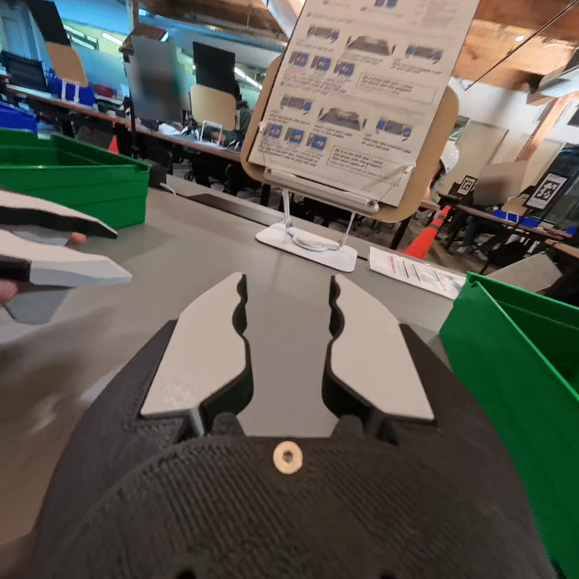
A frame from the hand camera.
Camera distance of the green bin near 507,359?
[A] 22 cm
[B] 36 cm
[A] 22 cm
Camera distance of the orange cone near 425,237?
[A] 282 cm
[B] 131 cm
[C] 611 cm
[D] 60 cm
[A] 282 cm
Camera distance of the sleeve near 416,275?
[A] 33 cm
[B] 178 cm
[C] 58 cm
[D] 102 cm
[C] 58 cm
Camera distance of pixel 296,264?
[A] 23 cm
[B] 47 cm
[B] 47 cm
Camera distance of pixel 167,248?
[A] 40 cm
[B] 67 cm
[A] 40 cm
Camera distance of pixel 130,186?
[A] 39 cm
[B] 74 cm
[A] 39 cm
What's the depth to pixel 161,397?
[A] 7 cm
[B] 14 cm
[A] 7 cm
